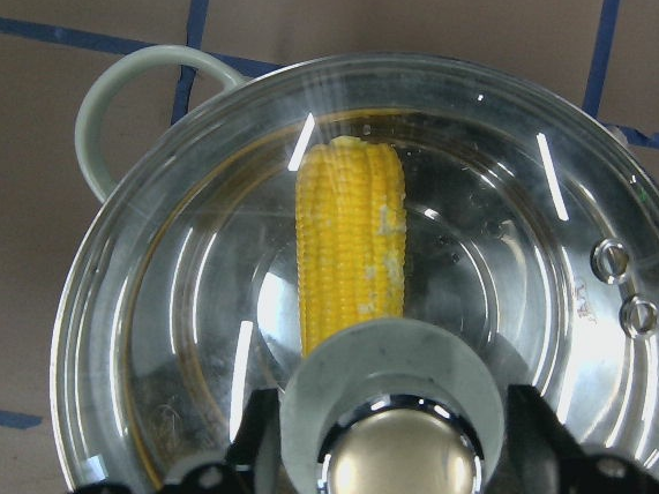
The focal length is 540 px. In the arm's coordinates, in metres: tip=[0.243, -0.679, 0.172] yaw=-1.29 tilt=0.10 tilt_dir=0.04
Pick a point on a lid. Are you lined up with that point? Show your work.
Lid: pixel (551, 256)
Spot straight below the gripper: (391, 410)
Gap right in the image ≈ 0.084 m
Gap up in the image ≈ 0.036 m
Image right, in the arm's axes = (cos(yaw), sin(yaw)) = (cos(-1.29), sin(-1.29)) = (0.277, -0.961)
Image up, in the arm's axes = (-sin(yaw), cos(yaw)) = (0.961, 0.277)
Move = gap right × image right + gap up × image up = 0.084 × (0.277, -0.961) + 0.036 × (0.961, 0.277) = (0.058, -0.071) m
Target = tip + move = (0.243, -0.679) + (0.058, -0.071) = (0.301, -0.750) m
Length of the move = √(0.058² + (-0.071)²) = 0.092 m
Lined up (within 0.02 m)? 0.092 ≥ 0.02, so no
